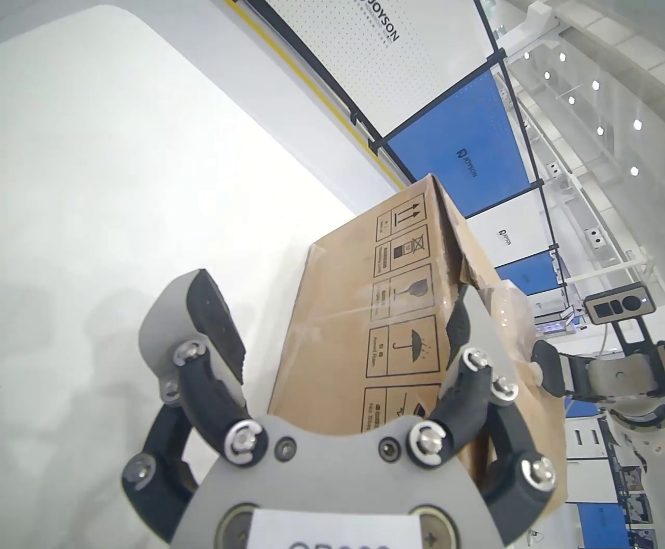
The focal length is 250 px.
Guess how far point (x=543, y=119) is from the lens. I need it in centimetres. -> 458.2
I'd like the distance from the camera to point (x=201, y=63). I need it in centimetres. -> 112.3
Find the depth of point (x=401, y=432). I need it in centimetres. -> 6.0
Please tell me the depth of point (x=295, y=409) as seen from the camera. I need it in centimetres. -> 19.0
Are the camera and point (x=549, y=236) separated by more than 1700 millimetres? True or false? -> true
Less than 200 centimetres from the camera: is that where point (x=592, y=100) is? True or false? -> false
